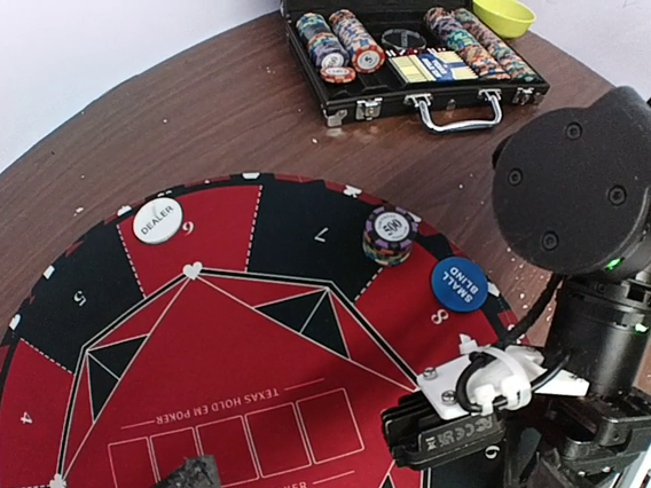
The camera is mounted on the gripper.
<question>A point further along the ray from the white dealer disc at <157, 222> past the blue disc at <457, 280> lies on which side of the blue disc at <457, 280>, right or left?</question>
<answer>right</answer>
<question>In a per-half count of items, which half's total, left or right, does the blue disc at <457, 280> add to?</question>
<answer>right</answer>
<question>From the camera's view, if the gripper moved a little leftward, would the space between it and the white dealer disc at <157, 222> get smaller or larger?</question>
<answer>smaller</answer>
